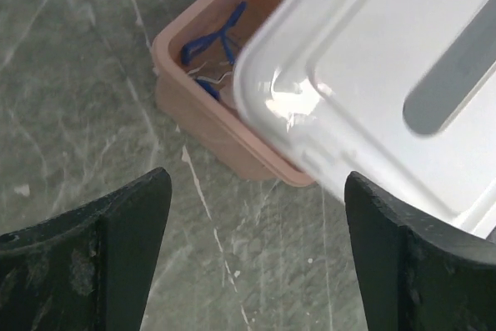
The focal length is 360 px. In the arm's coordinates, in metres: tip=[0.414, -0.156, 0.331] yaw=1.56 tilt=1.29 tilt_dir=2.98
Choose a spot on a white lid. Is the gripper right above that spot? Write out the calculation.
White lid: at (428, 66)
Spot straight below the gripper: (139, 234)
Error right in the picture ≈ 0.107 m
Error up in the picture ≈ 0.077 m
Picture right, in the arm's axes = (cos(yaw), sin(yaw)) = (cos(1.56), sin(1.56)) = (0.011, 1.000)
Picture up, in the arm's axes = (-sin(yaw), cos(yaw)) = (-1.000, 0.011)
Move = error right · picture right + error up · picture up = 0.107 · (0.011, 1.000) + 0.077 · (-1.000, 0.011) = (-0.076, 0.108) m
New position = tip + move = (0.414, -0.156) + (-0.076, 0.108) = (0.338, -0.048) m
Length of the move = √((-0.076)² + 0.108²) = 0.132 m
Lined up (within 0.02 m)? 0.132 ≥ 0.02, so no
